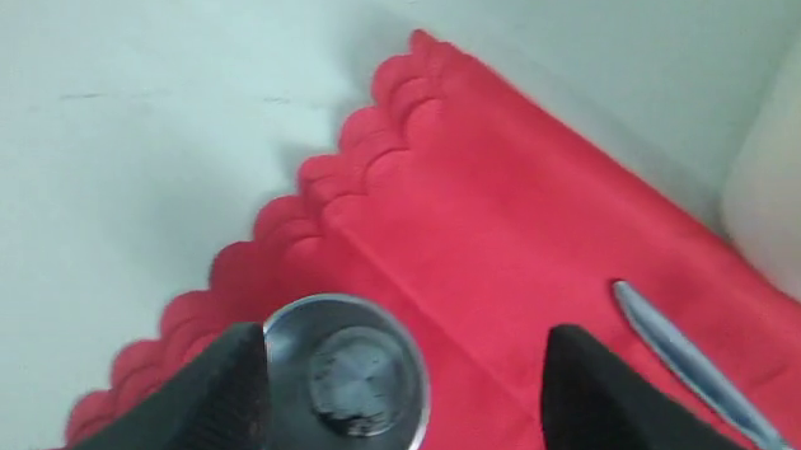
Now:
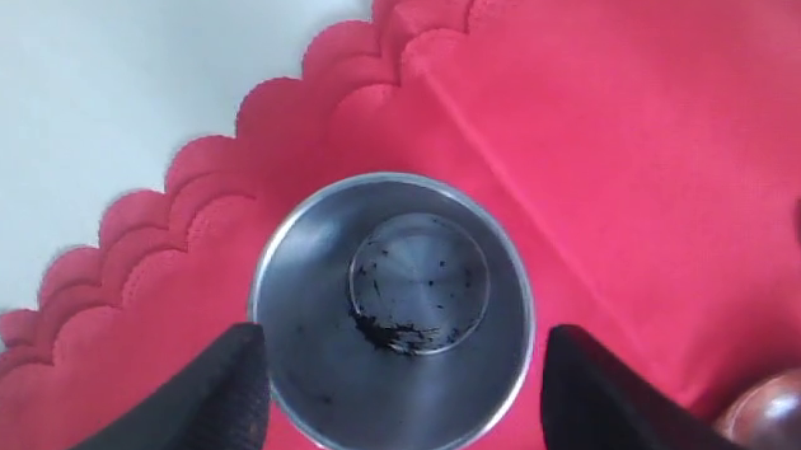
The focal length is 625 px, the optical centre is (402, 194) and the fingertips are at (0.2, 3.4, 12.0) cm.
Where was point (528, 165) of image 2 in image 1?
[423, 281]
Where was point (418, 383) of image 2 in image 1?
[369, 449]
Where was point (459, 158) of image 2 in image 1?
[374, 283]
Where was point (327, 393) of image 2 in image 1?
out of view
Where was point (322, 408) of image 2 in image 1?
out of view
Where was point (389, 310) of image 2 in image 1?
[343, 405]
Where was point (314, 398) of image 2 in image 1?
out of view
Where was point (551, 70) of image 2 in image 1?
[427, 214]
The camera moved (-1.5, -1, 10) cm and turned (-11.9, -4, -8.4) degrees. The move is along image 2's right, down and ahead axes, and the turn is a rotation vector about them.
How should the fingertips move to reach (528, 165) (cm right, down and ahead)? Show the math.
In image 1: (423, 281)
Lens distortion: small
Corrected for the turn = (423, 281) rotated by (11.9, 4, 8.4) degrees = (463, 156)
Disparity in x = 463 − 528 = -65 px
Pixels from centre = 463 − 402 = 61 px
Depth = (focal length × move right − pixels from centre × move ahead) / disparity = (625 × (-1.5) − 61 × 10) / (-65) = (-937.5 − 610) / (-65) = -1547.5 / (-65) = 23.8 cm
Right of the camera = (x − centre x) × depth / focal length = (528 − 402) × 23.8 / 625 = 4.8 cm
Down from the camera = (y − centre y) × depth / focal length = (165 − 194) × 23.8 / 625 = -1.1 cm
Offset = (right, down, depth) − fingertips = (4.8, -1.1, 23.8) − (0.2, 3.4, 12.0) = (4.6, -4.5, 11.8) cm
Would closing now pinch that exact spot? no
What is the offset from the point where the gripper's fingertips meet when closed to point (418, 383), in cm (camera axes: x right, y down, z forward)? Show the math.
In image 1: (369, 449)
Lens distortion: small
Corrected for the turn = (369, 449) rotated by (11.9, 4, 8.4) degrees = (388, 304)
Disparity in y = 304 − 383 = -79 px
Pixels from centre = 304 − 194 = 110 px
Depth = (focal length × move down − pixels from centre × move ahead) / disparity = (625 × (-1) − 110 × 10) / (-79) = (-625 − 1100) / (-79) = -1725 / (-79) = 21.8 cm
Right of the camera = (x − centre x) × depth / focal length = (418 − 402) × 21.8 / 625 = 0.6 cm
Down from the camera = (y − centre y) × depth / focal length = (383 − 194) × 21.8 / 625 = 6.6 cm
Offset = (right, down, depth) − fingertips = (0.6, 6.6, 21.8) − (0.2, 3.4, 12.0) = (0.4, 3.2, 9.8) cm
Would closing now pinch that exact spot? no
